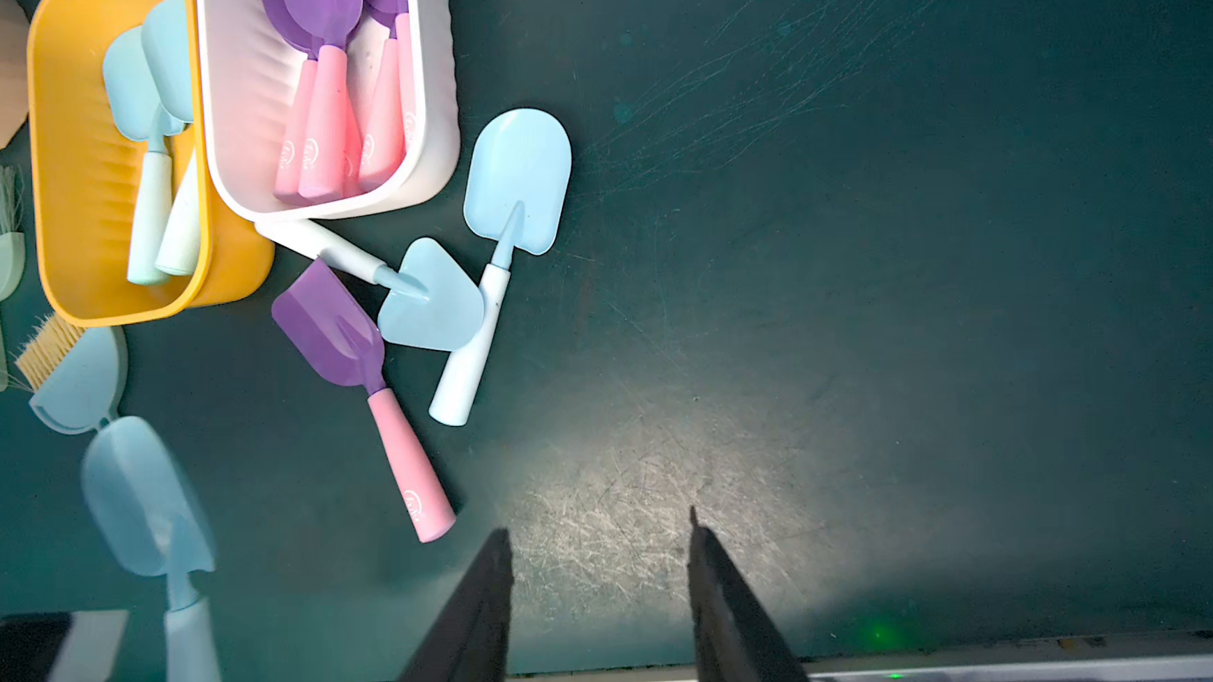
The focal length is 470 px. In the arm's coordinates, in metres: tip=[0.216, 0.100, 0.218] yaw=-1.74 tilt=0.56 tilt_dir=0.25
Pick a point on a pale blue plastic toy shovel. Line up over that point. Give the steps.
Pale blue plastic toy shovel: pixel (522, 150)
Going straight down, the gripper lands at: (673, 401)
Offset right in the picture ≈ -0.098 m
Offset up in the picture ≈ 0.154 m
Picture right, in the arm's axes = (cos(yaw), sin(yaw)) = (cos(-1.74), sin(-1.74)) = (-0.168, -0.986)
Picture up, in the arm's axes = (-sin(yaw), cos(yaw)) = (0.986, -0.168)
Move = offset right · picture right + offset up · picture up = -0.098 · (-0.168, -0.986) + 0.154 · (0.986, -0.168) = (0.168, 0.071) m
Target = tip + move = (0.216, 0.100) + (0.168, 0.071) = (0.384, 0.171) m
Distance to move = √(0.168² + 0.071²) = 0.182 m
Lined up to begin with (within 0.02 m)? 0.182 ≥ 0.02, so no
